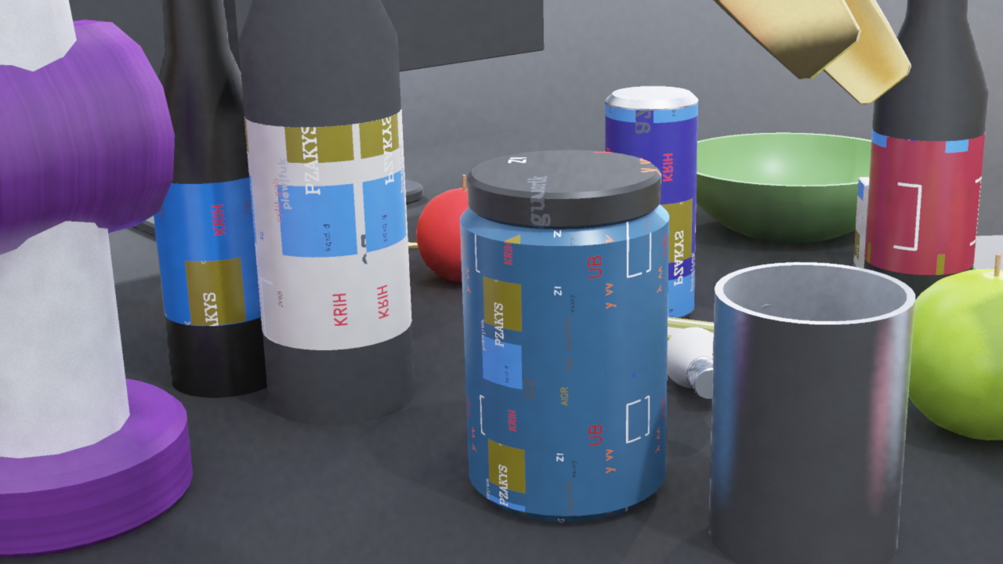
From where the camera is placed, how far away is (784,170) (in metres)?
1.048

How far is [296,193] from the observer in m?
0.638

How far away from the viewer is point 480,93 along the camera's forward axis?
5.104ft

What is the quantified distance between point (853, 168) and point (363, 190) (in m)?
0.507

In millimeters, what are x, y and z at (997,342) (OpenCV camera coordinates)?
(219, 27, 598)

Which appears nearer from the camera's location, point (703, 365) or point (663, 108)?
point (703, 365)

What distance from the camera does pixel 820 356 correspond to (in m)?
0.493

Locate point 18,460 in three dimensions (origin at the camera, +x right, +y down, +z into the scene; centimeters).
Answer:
(-20.0, 7.4, 56.1)

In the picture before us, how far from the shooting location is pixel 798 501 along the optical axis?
1.681ft

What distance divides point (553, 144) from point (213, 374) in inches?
25.05

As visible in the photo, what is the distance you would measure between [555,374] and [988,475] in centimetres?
20.9

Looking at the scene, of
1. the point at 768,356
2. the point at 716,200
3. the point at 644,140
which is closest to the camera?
the point at 768,356

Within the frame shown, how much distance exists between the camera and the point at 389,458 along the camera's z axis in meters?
0.635

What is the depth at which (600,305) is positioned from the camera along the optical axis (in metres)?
0.537

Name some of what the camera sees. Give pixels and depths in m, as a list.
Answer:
- mug [809, 413]: 0.500 m
- bulb [692, 360]: 0.684 m

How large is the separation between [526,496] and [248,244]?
219mm

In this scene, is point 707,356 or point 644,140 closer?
point 707,356

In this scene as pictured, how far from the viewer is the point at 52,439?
22.19 inches
